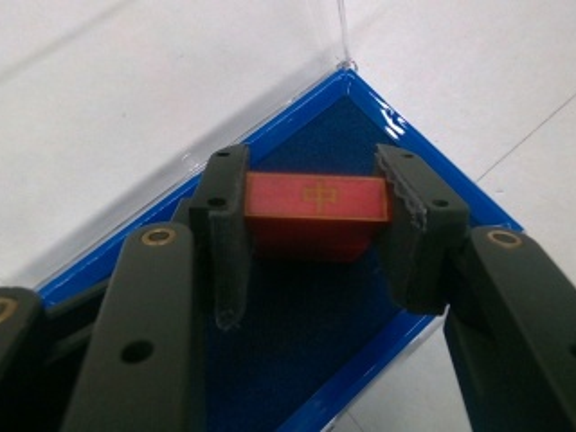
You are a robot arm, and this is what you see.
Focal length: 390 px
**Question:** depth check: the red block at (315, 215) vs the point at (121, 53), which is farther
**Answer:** Of the red block at (315, 215) and the point at (121, 53), the more remote from the camera is the point at (121, 53).

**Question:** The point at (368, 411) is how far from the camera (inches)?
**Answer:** The point at (368, 411) is at a depth of 4.8in.

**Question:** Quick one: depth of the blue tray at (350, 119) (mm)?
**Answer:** The estimated depth of the blue tray at (350, 119) from the camera is 138mm.

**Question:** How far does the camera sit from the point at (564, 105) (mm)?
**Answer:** The point at (564, 105) has a depth from the camera of 158mm.

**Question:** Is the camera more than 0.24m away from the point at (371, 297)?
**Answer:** No.

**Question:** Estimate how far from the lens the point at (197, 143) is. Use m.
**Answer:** In camera coordinates, the point at (197, 143) has a depth of 0.150m.

